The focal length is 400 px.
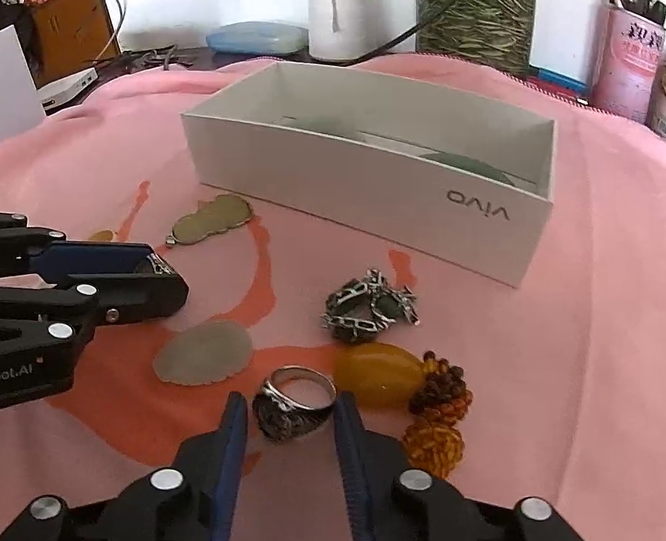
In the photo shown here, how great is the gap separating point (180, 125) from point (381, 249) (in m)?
0.205

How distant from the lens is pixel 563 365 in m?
0.134

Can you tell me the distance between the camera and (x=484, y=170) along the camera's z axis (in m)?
0.210

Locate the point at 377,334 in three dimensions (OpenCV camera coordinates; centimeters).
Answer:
(1.6, 2.3, 14.4)

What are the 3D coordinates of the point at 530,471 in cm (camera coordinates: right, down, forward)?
(6.7, 6.3, 10.8)

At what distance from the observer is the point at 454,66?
0.300m

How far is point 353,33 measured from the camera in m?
0.366

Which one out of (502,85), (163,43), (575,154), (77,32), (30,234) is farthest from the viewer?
(77,32)

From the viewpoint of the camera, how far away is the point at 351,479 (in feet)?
0.274

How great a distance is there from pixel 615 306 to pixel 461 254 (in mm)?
81

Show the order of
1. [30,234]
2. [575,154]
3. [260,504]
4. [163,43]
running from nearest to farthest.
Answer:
1. [260,504]
2. [30,234]
3. [575,154]
4. [163,43]

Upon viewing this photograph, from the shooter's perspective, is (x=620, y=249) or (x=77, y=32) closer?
(x=620, y=249)

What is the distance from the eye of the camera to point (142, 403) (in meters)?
0.128

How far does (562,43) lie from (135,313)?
0.449 meters

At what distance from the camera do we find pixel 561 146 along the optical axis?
0.251m

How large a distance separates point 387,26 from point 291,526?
1.561ft

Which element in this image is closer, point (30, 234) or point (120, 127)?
point (30, 234)

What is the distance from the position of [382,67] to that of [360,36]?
0.334ft

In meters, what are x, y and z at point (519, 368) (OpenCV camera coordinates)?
(0.071, 0.035, 0.135)

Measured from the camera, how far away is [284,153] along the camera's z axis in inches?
7.06

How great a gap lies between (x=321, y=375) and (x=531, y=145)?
6.91 inches

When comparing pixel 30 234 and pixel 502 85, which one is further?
pixel 502 85

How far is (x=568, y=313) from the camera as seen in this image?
151 millimetres
